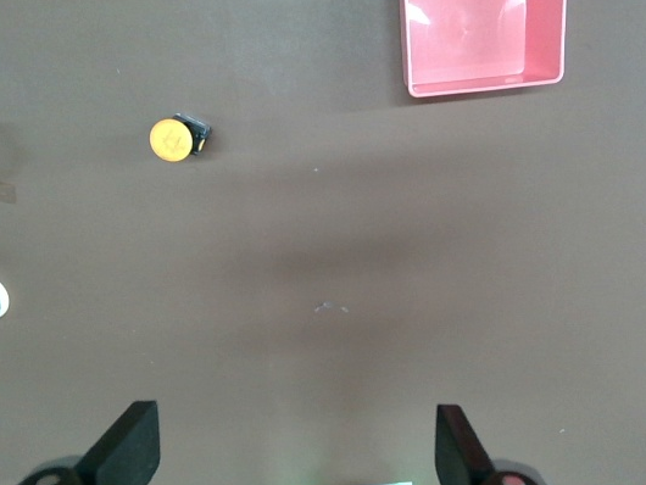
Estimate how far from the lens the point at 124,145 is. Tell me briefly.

I'd say 20.3 inches.

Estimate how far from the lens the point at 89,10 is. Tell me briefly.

I'd say 18.7 inches.

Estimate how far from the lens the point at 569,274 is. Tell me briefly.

I'd say 22.3 inches.

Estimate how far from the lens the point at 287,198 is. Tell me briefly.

I'd say 21.1 inches.

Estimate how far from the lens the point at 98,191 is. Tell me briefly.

I'd say 21.0 inches.

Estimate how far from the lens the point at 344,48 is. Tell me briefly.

I'd say 19.1 inches.

